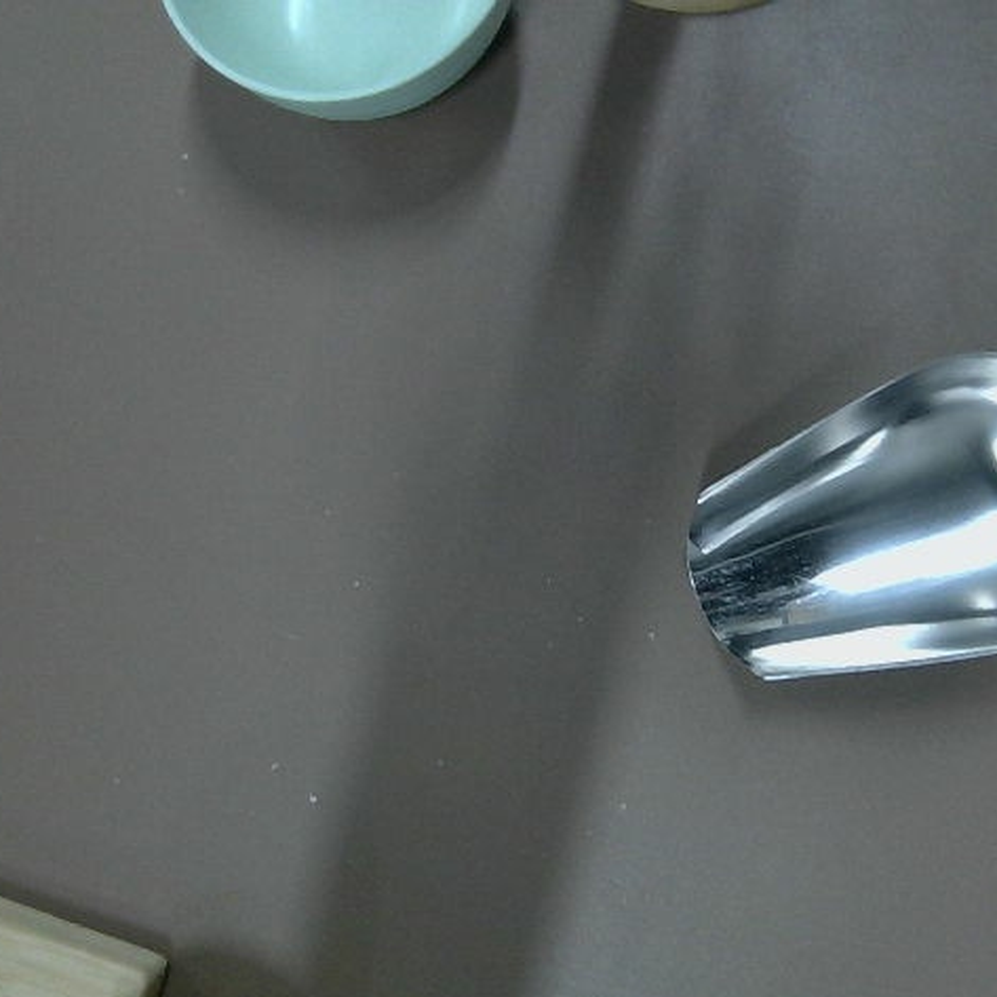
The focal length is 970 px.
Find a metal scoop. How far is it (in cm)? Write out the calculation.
Position in the image: (958, 517)
Opposite edges: (952, 359), (994, 651)
Size in pixels = sqrt((994 - 952)**2 + (651 - 359)**2) = 295 px
Actual size ~ 9.6 cm
Depth = focal length * actual size / size in pixels = 970 * 9.6 / 295 = 31.6 cm
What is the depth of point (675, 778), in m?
0.358
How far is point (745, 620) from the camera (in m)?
0.345
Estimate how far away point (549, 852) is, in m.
0.361
